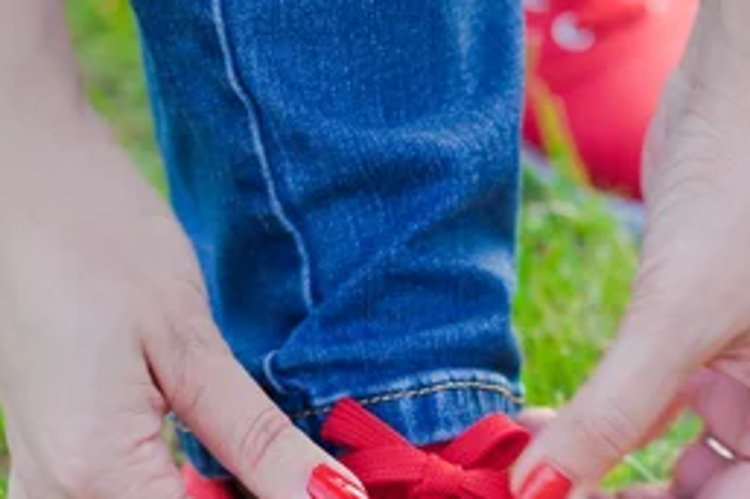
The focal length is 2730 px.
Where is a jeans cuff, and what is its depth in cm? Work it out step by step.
Position in the image: (398, 409)
Endpoints: (182, 450), (520, 389)
Size in the image = √((520 - 182)² + (450 - 389)²) = 343 px
Physical size ≈ 8.9 cm
Depth = focal length × physical size / size in the image = 2730 × 8.9 / 343 = 70.8 cm
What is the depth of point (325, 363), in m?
0.695
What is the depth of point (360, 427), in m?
0.690
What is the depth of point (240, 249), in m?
0.708
